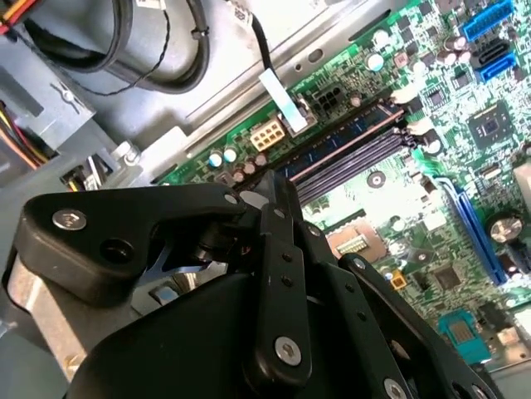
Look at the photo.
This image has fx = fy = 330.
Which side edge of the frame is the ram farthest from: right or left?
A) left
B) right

A

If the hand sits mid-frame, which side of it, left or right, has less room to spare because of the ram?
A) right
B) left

A

